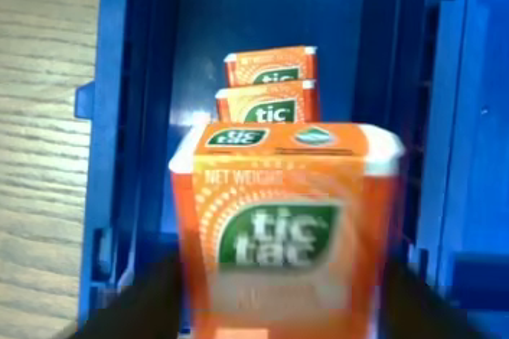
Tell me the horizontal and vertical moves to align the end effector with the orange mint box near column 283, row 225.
2 millimeters to the right, then 19 millimeters up
